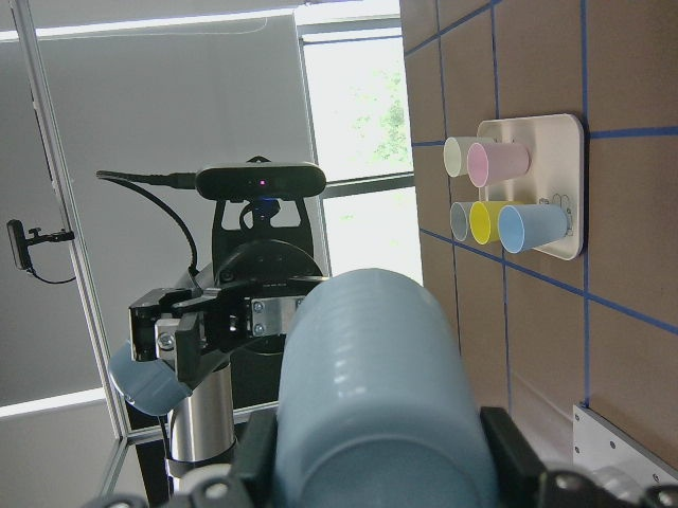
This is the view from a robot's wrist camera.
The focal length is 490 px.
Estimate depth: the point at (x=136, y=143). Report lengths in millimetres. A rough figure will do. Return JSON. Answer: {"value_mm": 2292}
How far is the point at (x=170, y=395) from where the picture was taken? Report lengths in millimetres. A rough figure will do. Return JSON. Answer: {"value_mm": 435}
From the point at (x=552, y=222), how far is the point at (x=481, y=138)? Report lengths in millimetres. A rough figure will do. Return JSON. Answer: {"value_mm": 275}
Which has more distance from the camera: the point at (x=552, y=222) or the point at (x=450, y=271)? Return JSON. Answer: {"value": "point at (x=450, y=271)"}
